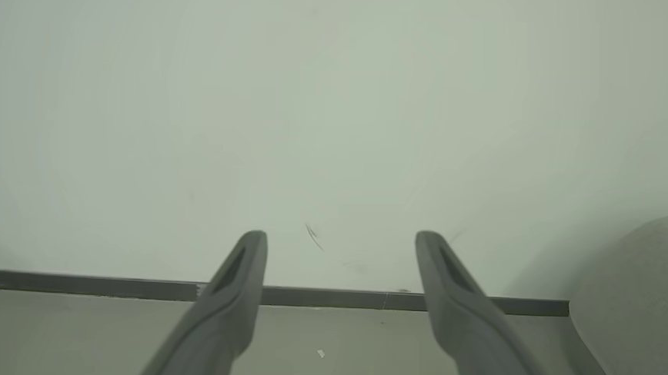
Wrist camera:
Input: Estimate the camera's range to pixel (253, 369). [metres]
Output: Depth: 0.600 m.
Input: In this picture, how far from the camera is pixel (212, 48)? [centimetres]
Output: The camera is 49.8 cm from pixel (212, 48).
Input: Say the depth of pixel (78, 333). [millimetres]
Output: The camera is 620 mm from pixel (78, 333).
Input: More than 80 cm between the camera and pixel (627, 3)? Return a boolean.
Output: false
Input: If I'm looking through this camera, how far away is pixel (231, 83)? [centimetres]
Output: Estimated at 52.2 cm.
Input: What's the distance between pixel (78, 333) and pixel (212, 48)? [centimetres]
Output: About 51.3 cm, straight-line.
